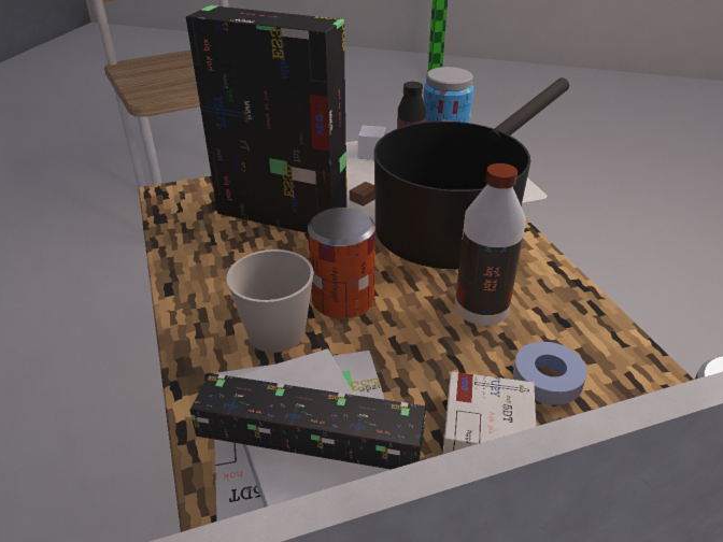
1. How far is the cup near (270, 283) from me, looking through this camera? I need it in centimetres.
70.9 cm
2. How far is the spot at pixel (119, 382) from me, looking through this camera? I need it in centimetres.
150.6 cm
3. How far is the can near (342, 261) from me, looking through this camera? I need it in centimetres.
67.1 cm
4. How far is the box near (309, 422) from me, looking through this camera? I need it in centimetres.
51.3 cm
